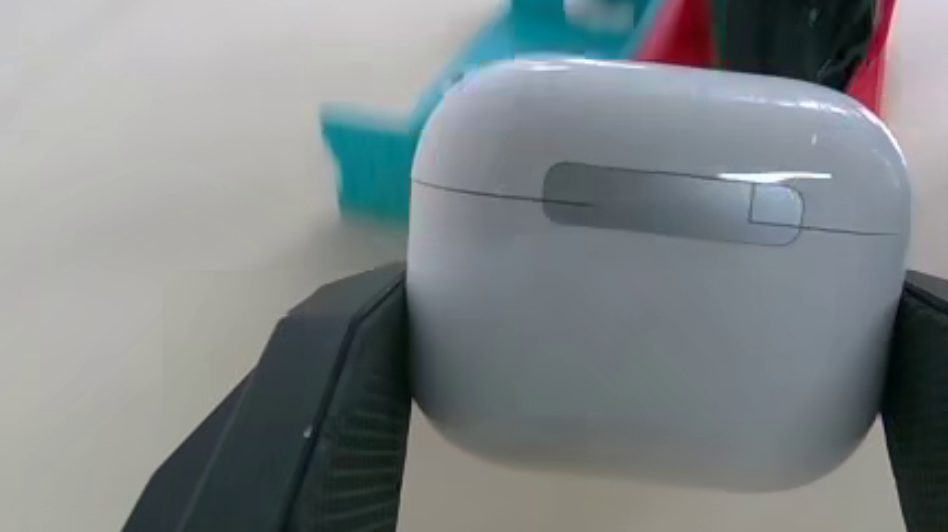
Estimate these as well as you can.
Is the white case's width bigger than 30 millimetres? yes
